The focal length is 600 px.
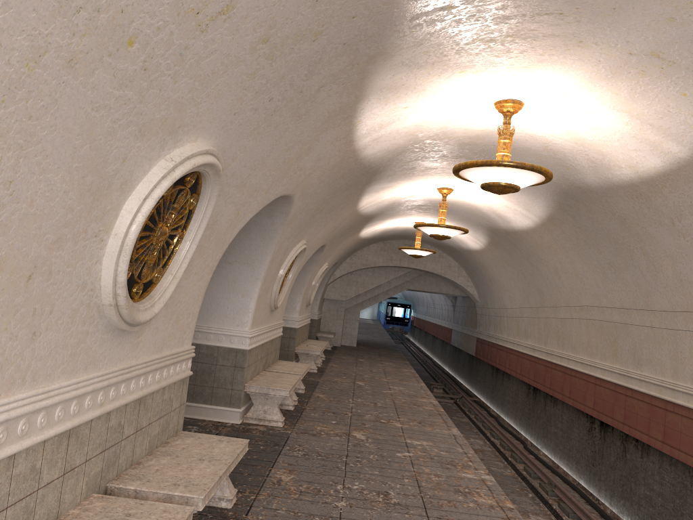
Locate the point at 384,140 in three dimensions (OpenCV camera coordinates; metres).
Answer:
(0.45, -1.39, 7.01)

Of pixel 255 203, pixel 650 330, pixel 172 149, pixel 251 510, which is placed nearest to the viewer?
pixel 172 149

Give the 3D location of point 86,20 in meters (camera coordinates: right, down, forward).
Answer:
(-0.89, -0.82, 2.04)

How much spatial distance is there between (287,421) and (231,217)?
4226 millimetres

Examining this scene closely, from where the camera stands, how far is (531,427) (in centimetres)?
1397

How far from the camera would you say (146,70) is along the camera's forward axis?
2560mm

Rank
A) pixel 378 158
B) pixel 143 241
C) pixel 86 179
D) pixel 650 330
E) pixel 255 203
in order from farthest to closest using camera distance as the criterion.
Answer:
pixel 650 330
pixel 378 158
pixel 255 203
pixel 143 241
pixel 86 179

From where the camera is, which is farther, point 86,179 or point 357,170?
point 357,170

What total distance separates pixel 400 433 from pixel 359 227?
6.63m

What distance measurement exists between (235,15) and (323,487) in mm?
4398

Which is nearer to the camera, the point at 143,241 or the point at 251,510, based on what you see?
the point at 143,241

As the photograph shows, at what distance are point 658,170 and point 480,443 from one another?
9.11m

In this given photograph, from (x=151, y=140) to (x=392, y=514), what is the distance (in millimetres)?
3819

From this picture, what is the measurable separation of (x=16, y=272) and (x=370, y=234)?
14.8m

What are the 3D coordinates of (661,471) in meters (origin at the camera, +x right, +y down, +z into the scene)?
(4.23, 2.84, 8.05)

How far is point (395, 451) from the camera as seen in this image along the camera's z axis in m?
7.40

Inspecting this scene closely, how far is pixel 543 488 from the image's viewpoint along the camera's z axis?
10.1 metres

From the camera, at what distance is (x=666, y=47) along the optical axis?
445 centimetres

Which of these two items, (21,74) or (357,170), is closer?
(21,74)

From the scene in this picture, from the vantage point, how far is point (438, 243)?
19.3 m

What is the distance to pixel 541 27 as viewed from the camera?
4511 millimetres

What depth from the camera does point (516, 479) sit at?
11060mm

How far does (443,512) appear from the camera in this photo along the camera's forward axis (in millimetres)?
5394
